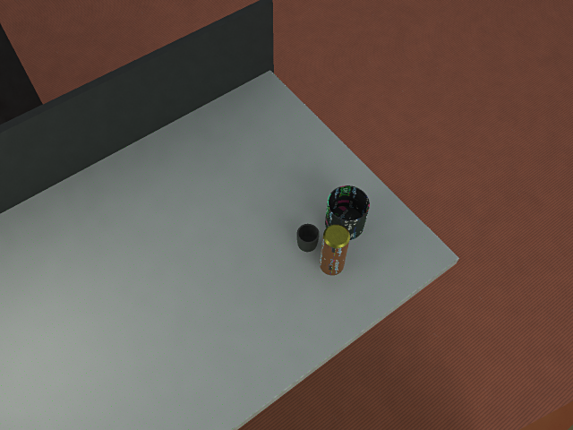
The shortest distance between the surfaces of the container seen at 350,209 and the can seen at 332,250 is 0.038 m.
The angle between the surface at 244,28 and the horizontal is 90 degrees.
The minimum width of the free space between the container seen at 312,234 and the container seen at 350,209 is 0.031 m.
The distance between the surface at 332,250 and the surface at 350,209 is 0.206 m.
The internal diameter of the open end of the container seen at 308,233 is 0.041 m.
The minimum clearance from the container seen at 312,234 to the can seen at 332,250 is 0.023 m.
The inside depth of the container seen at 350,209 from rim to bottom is 0.081 m.
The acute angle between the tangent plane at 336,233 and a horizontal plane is 0 degrees.
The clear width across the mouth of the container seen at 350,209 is 0.085 m.
